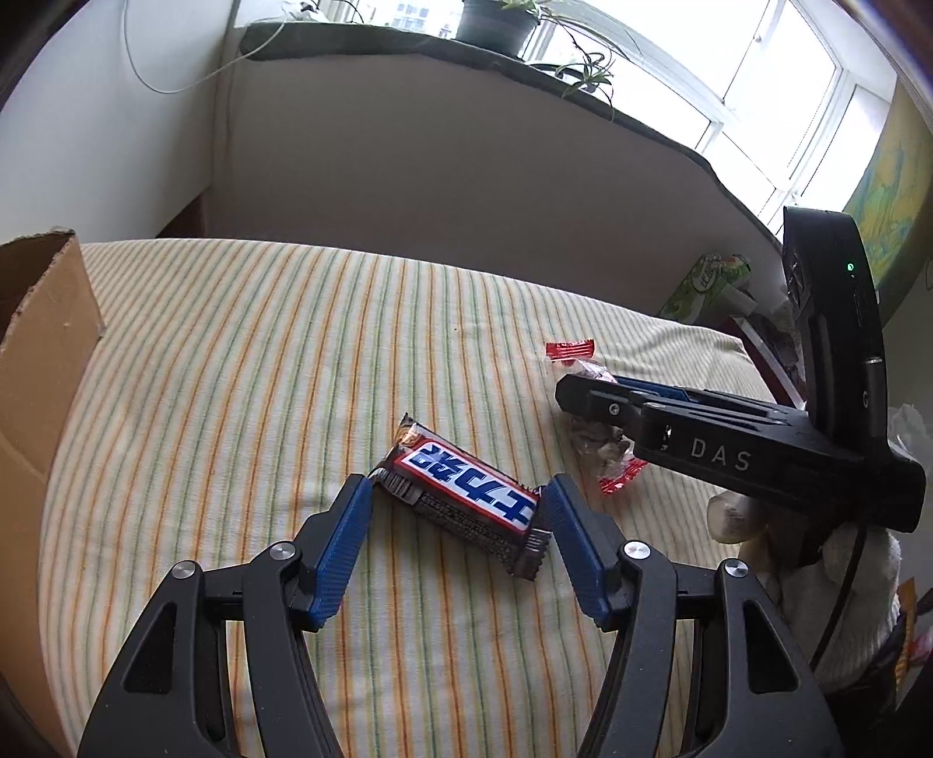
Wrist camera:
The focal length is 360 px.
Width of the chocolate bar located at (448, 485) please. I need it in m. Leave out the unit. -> 0.029
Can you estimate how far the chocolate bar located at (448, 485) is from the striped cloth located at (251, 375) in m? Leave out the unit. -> 0.103
